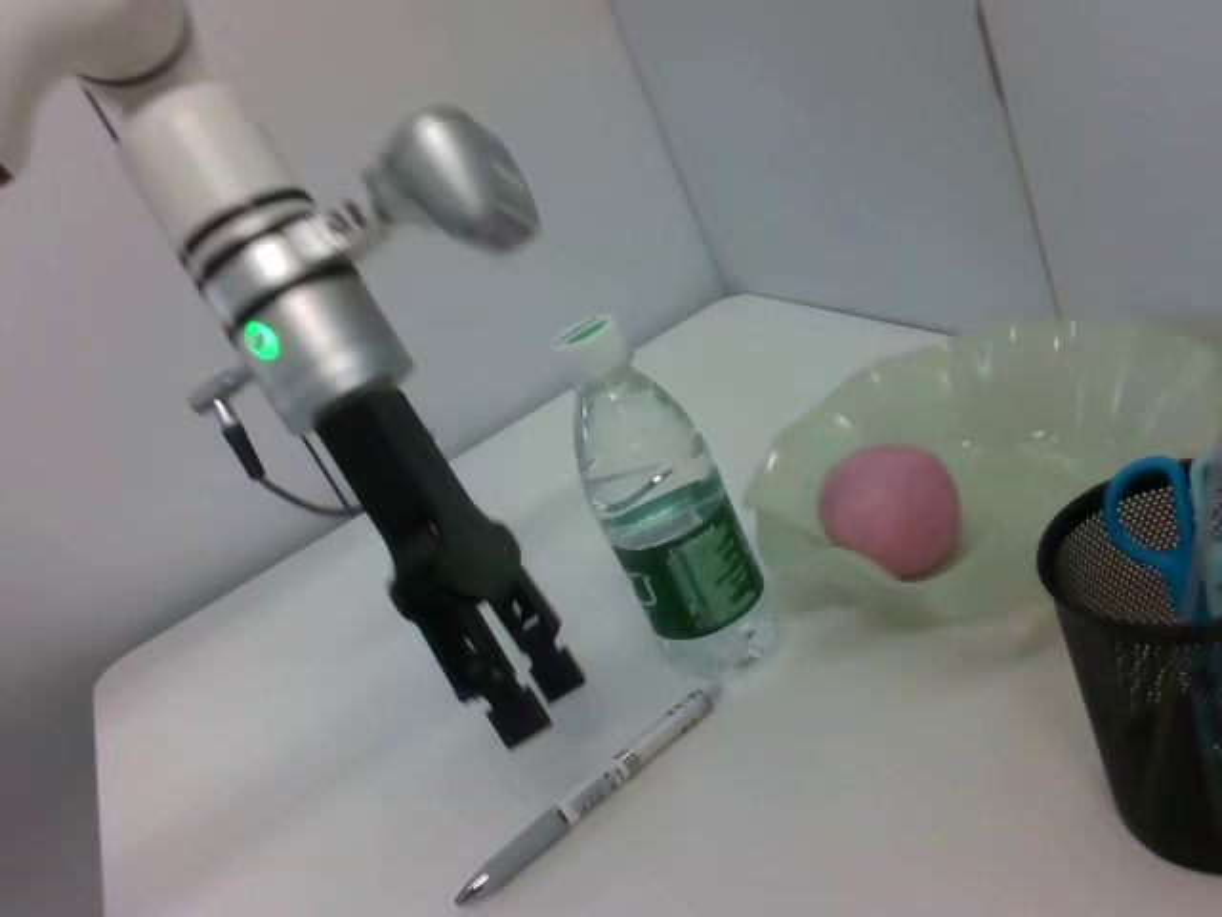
Measuring horizontal pixel position from the image's left edge, is the bottle at (x=652, y=478) farther from that edge than the scissors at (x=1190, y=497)?
No
With pixel x growing to the right, is the x of the scissors minus the x of the bottle at (x=652, y=478) negative or positive?
Positive
